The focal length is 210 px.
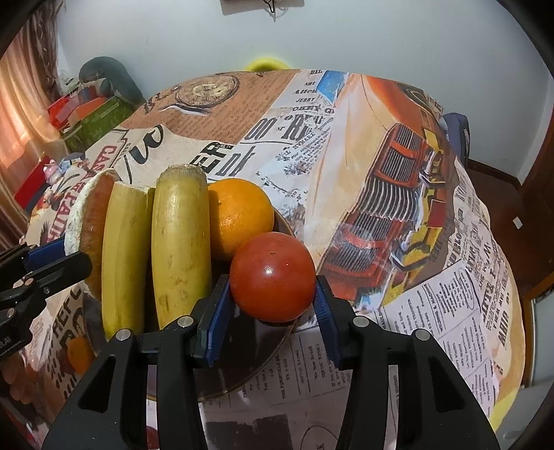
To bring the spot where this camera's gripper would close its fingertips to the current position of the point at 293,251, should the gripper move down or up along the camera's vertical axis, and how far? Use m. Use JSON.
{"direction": "up", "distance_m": 0.026}

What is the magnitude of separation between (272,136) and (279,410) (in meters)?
0.284

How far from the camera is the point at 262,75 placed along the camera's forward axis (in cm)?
38.1

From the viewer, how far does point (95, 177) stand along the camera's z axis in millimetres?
102

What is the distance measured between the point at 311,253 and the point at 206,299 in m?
0.090

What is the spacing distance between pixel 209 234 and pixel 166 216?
2.7cm

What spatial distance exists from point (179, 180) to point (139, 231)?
0.039m

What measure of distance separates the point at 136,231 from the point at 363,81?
1.343 feet

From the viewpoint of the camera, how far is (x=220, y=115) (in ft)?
1.043

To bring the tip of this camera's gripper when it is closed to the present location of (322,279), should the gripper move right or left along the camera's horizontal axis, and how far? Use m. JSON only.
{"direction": "right", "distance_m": 0.026}

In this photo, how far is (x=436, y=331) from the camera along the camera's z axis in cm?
10.6

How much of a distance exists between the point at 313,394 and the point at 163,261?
120mm

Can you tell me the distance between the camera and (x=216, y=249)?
140 millimetres

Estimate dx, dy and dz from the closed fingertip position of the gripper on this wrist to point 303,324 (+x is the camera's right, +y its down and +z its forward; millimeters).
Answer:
(20, 26, 0)

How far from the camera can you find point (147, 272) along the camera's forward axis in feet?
0.406

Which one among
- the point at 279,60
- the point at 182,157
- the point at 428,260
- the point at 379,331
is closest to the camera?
the point at 379,331

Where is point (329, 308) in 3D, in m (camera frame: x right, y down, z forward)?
(0.025, 0.034, 0.085)

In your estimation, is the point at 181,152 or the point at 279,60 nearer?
the point at 181,152

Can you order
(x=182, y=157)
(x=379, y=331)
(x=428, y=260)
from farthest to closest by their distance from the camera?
(x=182, y=157) → (x=428, y=260) → (x=379, y=331)

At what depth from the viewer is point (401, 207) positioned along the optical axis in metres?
0.172

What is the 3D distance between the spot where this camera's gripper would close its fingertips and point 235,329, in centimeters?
3.5

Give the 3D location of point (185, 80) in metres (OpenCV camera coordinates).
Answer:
(-0.517, -0.903, 0.994)

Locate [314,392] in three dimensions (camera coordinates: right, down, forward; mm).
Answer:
(27, 102, 103)

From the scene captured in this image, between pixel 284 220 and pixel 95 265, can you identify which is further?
pixel 284 220

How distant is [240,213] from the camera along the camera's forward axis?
0.139m

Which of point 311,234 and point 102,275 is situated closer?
point 102,275

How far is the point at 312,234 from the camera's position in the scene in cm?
16.7
